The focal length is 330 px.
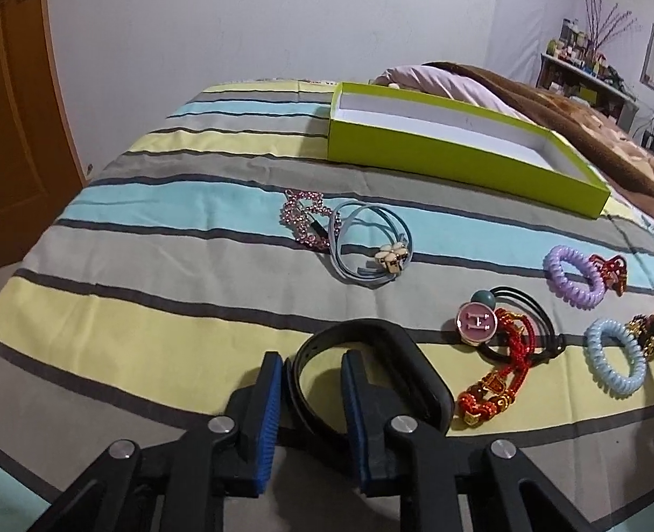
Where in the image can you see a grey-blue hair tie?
(368, 249)

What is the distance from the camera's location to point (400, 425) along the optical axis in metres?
0.07

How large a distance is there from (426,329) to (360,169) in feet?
0.47

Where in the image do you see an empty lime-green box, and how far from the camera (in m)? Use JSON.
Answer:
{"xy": [450, 157], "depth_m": 0.233}

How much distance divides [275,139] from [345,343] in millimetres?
206

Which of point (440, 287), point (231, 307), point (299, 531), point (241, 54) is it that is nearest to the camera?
point (299, 531)

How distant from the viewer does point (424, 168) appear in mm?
244

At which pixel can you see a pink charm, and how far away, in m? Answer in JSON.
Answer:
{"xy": [482, 325], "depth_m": 0.138}

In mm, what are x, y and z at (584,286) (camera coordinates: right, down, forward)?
(179, 13, 177)

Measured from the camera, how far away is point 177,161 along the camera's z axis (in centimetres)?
23.6

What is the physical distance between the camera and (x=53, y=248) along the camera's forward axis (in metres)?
0.16

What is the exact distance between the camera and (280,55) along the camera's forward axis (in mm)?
1091

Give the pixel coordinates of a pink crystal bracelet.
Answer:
[304, 223]

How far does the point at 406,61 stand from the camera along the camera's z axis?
4.356 feet

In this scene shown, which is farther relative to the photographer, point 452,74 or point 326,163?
point 452,74

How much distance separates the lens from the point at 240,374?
0.398 feet

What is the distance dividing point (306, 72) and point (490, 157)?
1207 mm

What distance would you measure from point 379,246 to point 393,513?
134mm

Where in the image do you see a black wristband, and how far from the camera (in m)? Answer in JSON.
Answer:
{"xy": [400, 363], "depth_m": 0.121}

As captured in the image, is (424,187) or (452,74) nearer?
(424,187)

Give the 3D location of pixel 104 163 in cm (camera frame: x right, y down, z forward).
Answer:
(-86.2, -41.0, 103.7)

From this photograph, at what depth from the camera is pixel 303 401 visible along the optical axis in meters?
0.10
